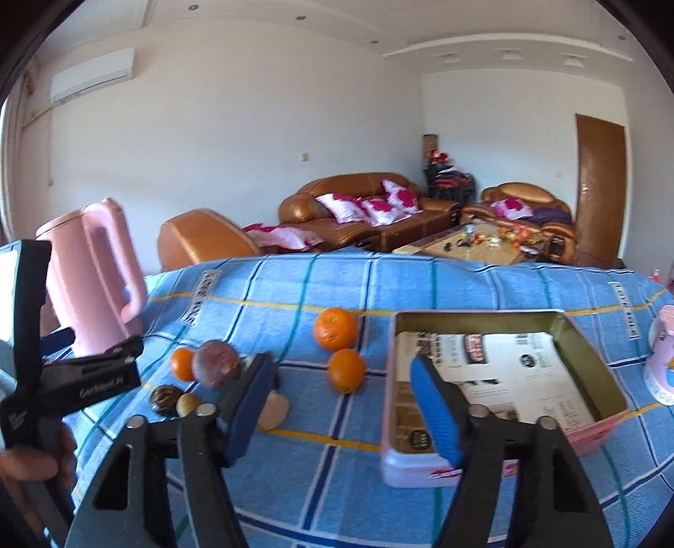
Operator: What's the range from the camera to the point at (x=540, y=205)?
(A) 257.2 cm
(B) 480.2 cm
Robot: A
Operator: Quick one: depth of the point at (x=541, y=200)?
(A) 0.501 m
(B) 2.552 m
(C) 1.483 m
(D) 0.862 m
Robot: B
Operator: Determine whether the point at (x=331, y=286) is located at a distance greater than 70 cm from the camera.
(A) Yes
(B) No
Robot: B
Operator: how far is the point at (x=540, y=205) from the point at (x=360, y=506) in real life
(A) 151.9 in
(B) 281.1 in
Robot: A
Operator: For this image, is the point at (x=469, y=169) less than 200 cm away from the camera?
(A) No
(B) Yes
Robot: A
